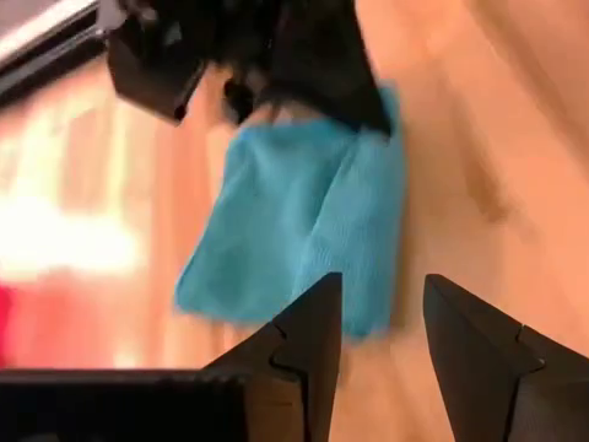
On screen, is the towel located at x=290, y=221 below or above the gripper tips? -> In the picture, the towel located at x=290, y=221 is above the gripper tips.
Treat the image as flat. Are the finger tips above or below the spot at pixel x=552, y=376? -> The finger tips appear above the spot at pixel x=552, y=376 in the image.
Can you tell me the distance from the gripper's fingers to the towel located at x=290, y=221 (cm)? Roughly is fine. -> 14 centimeters in a straight line.
